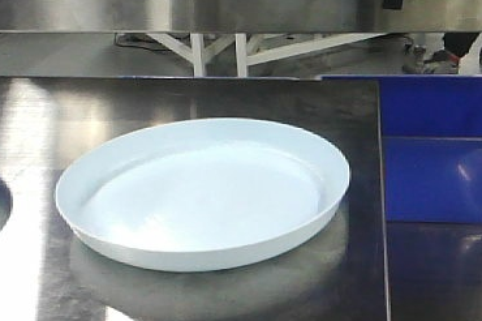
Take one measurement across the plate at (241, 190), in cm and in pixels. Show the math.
Physical size ≈ 17.5 cm
Edge pixels: (59, 209), (348, 180)
Size in the image = sqrt((348 - 59)^2 + (209 - 180)^2) = 290 px
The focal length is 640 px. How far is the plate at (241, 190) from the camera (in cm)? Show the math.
Distance from the camera = focal length * physical size / size in the image = 640 * 17.5 / 290 = 38.6 cm
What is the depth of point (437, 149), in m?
1.041
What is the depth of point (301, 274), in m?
0.346
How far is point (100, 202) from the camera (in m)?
0.419
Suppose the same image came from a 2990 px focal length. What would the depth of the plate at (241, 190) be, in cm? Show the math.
Distance from the camera = focal length * physical size / size in the image = 2990 * 17.5 / 290 = 180.4 cm
